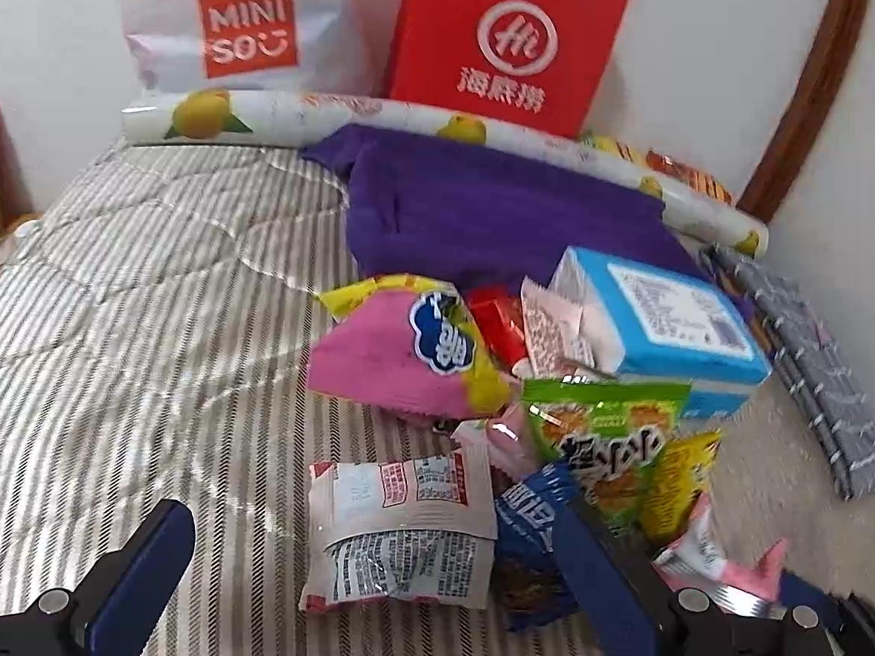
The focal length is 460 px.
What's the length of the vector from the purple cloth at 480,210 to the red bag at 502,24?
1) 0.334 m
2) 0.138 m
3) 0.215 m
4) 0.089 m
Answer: 3)
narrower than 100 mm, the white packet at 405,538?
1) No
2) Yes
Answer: 2)
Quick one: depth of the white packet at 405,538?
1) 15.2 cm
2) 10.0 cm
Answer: 1)
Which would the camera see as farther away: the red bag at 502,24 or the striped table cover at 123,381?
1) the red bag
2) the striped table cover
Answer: 1)
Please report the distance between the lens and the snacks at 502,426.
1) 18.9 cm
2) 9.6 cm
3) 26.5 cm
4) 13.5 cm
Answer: 1)
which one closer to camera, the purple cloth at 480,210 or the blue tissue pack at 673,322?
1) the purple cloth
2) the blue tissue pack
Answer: 2)
